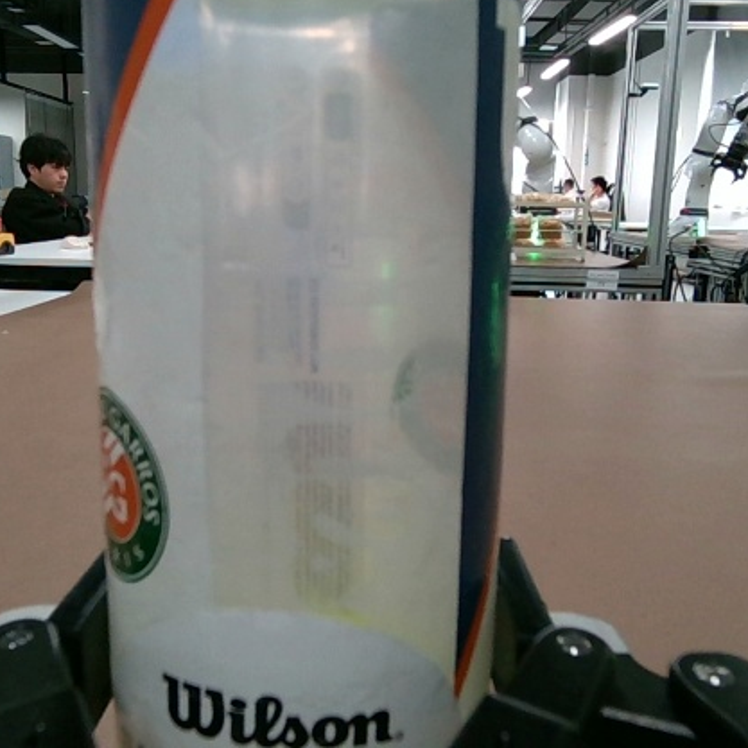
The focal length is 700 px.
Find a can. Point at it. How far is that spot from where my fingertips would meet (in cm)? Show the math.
Where the fingertips would meet: at (315, 588), depth ≈ 16.4 cm
Can: at (304, 47), depth ≈ 8.9 cm
Ahead = object depth − fingertip depth = 8.9 − 16.4 = -7.5 cm
Right of the fingertips ≈ 0.3 cm
Down from the fingertips ≈ -9.8 cm
Straight-line distance = √(ahead² + right² + down²) = √((-7.5)² + 0.3² + (-9.8)²) = 12.3 cm
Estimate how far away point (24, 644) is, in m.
0.108
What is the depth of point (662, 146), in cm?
188.4
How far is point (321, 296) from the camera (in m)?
0.095
